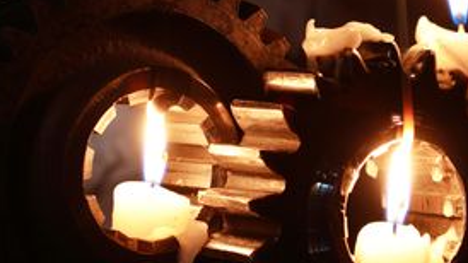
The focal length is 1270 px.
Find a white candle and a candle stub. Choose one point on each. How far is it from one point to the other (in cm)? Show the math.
White candle: at (460, 41), depth ≈ 35.0 cm
Candle stub: at (340, 38), depth ≈ 34.0 cm
Difference in the image plane ≈ 3.5 cm
Depth difference = 35.0 - 34.0 = 1.0 cm
Straight-line distance = sqrt(difference in the image plane^2 + depth difference^2) = sqrt(3.5^2 + 1.0^2) = 3.6 cm
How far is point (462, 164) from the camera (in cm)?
33.5
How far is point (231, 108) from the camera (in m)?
0.329
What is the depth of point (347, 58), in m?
0.333
